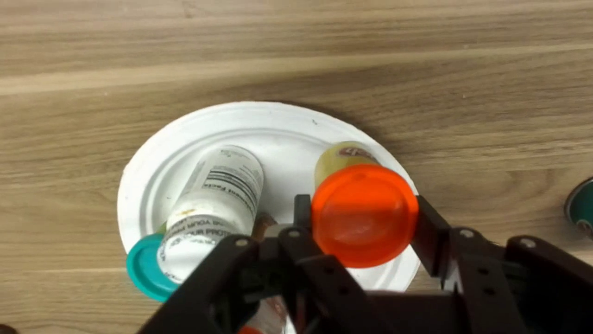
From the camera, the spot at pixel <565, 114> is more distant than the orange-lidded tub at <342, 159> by 1.6 in.
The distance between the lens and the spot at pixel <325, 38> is 7.8 in.
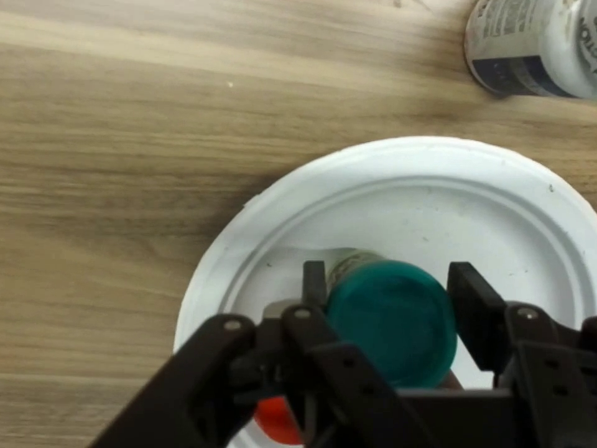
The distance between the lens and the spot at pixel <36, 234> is 8.1 in.
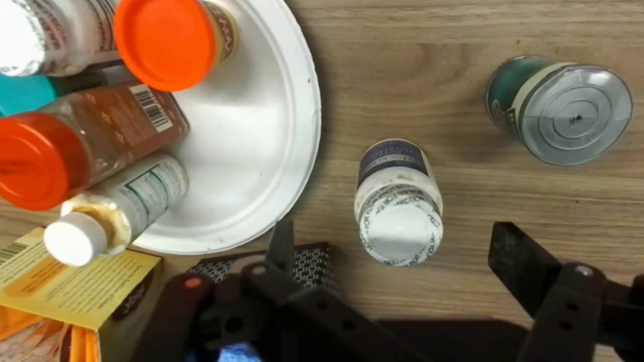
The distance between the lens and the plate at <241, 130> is 10.1 in.
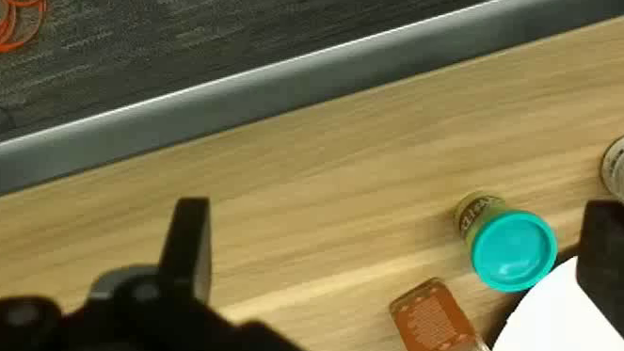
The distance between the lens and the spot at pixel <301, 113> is 17.1 in.
